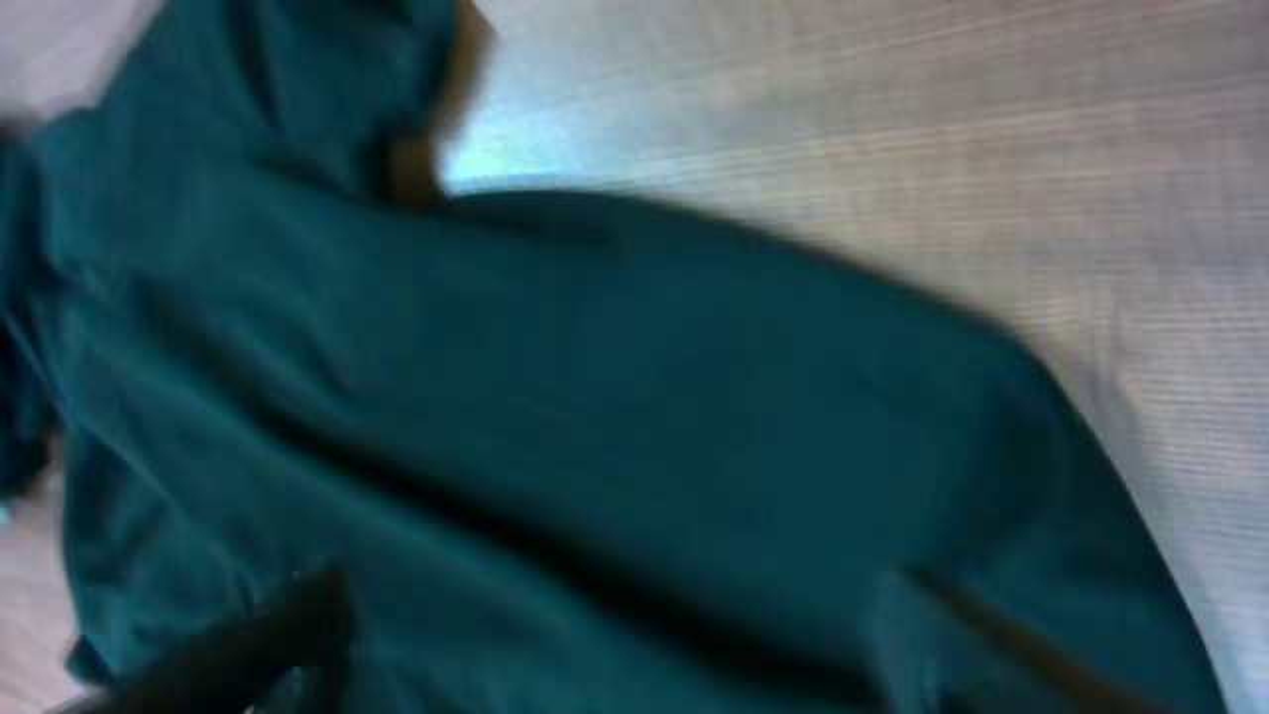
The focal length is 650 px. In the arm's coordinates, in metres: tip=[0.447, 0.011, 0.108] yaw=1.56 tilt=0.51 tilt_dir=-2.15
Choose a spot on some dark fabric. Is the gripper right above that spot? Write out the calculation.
Dark fabric: pixel (623, 435)
Spot straight below the gripper: (791, 415)
Error right in the picture ≈ -0.058 m
Error up in the picture ≈ -0.014 m
Picture right, in the arm's axes = (cos(yaw), sin(yaw)) = (cos(1.56), sin(1.56)) = (0.011, 1.000)
Picture up, in the arm's axes = (-sin(yaw), cos(yaw)) = (-1.000, 0.011)
Move = error right · picture right + error up · picture up = -0.058 · (0.011, 1.000) + (-0.014) · (-1.000, 0.011) = (0.013, -0.058) m
Target = tip + move = (0.447, 0.011) + (0.013, -0.058) = (0.460, -0.047) m
Length of the move = √(0.013² + (-0.058)²) = 0.059 m
Lined up (within 0.02 m)? 0.059 ≥ 0.02, so no
